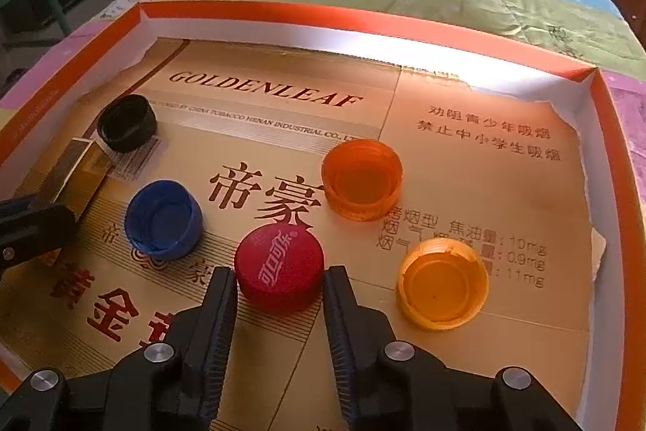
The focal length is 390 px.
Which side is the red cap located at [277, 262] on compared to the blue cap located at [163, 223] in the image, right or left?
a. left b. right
b
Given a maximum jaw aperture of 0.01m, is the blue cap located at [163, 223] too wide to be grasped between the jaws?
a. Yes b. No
a
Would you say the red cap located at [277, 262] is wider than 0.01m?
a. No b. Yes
b
